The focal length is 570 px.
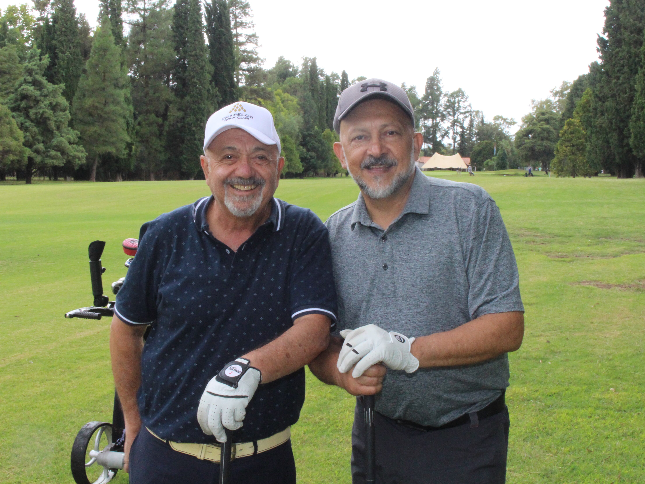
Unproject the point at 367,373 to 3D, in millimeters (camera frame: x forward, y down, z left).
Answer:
(2218, 517, -176)

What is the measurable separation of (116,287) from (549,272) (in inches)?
371

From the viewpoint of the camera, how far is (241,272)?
7.74 feet

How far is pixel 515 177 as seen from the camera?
163 feet

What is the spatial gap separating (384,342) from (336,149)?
116cm

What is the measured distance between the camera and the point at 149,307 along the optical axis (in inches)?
97.5

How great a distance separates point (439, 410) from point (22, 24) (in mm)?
78158

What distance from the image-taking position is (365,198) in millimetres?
2611

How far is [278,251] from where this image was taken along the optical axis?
7.88ft

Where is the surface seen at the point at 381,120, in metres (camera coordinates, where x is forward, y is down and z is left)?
(2.61, -0.56, -0.27)

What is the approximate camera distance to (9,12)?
66174mm

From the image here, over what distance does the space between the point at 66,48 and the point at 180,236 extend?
203ft

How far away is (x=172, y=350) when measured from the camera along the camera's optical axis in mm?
2375

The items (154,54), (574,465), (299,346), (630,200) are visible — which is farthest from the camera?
(154,54)

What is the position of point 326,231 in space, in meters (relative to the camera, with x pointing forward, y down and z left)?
(2.56, -0.05, -0.02)

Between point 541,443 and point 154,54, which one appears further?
point 154,54

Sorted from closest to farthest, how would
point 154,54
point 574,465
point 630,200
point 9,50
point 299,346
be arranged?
point 299,346 < point 574,465 < point 630,200 < point 9,50 < point 154,54

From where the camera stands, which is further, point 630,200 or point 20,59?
point 20,59

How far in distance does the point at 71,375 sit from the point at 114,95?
55.1 metres

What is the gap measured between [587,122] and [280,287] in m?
55.6

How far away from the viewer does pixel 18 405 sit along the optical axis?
5.10m

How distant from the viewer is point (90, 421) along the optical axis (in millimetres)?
4772

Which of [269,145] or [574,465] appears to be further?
[574,465]
